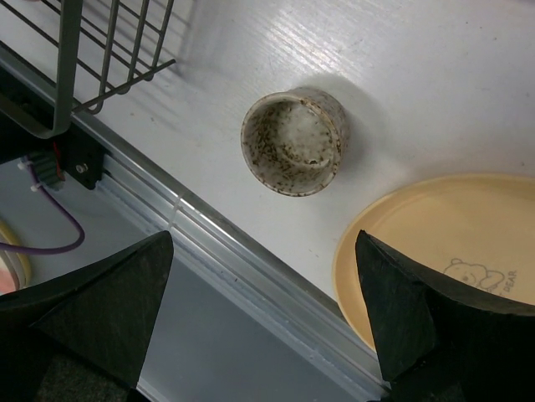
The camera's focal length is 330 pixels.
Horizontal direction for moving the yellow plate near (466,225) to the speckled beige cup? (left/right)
left

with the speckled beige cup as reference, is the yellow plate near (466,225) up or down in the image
down

